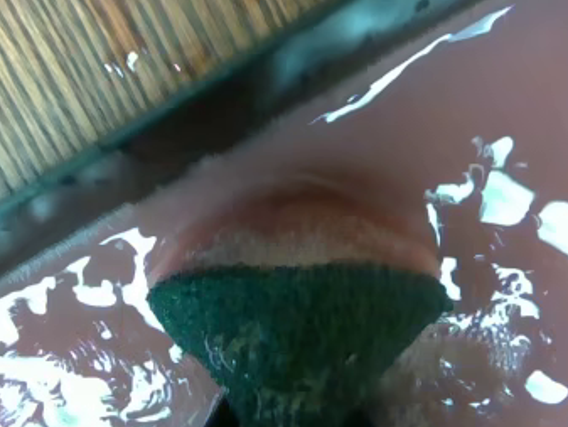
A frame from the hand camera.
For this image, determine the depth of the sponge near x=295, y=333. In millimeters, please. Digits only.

76

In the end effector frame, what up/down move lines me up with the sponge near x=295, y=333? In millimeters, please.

22 up

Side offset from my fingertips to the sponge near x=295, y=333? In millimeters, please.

2 to the right

